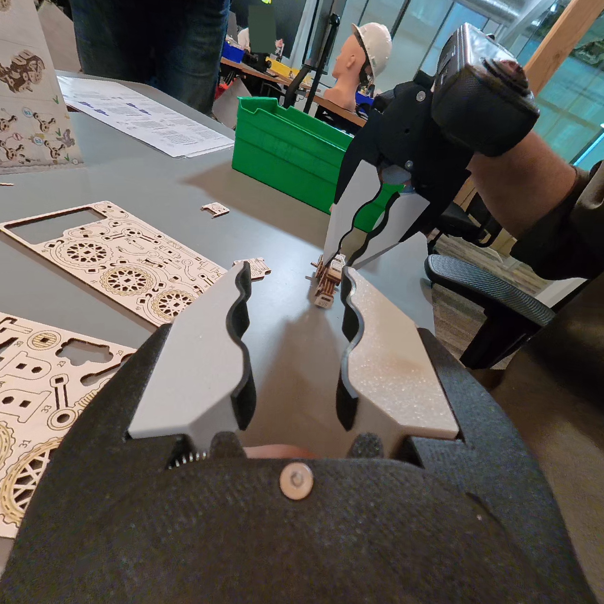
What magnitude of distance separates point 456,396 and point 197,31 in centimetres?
107.1

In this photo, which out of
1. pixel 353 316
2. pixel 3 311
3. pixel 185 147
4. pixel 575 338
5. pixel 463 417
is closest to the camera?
pixel 463 417

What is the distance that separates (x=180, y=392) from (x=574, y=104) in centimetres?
656.9

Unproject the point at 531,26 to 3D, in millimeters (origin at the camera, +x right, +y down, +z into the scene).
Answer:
(3190, -3848, 3705)

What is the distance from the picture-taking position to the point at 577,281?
2.099m

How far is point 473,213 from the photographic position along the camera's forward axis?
2193 mm

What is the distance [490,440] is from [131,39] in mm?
1147

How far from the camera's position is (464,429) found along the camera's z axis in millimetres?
64

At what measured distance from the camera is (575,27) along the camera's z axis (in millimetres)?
1797

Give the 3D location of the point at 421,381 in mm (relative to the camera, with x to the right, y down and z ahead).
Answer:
(32, 21, 74)

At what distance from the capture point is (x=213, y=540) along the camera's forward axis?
0.146ft

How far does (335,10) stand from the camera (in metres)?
1.000

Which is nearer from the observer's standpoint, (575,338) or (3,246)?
(3,246)

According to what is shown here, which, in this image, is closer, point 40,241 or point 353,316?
point 353,316

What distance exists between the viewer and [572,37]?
1821 mm

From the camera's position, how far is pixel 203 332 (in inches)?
3.53

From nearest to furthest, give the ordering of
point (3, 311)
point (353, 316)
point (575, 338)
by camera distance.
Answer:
point (353, 316)
point (3, 311)
point (575, 338)

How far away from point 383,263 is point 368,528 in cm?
39.9

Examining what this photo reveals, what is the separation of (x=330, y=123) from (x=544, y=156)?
1658 millimetres

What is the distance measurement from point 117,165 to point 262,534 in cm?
40.9

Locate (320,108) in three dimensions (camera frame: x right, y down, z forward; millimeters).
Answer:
(112, -1172, 1619)

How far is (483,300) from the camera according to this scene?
15.20 inches

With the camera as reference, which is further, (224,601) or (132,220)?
(132,220)
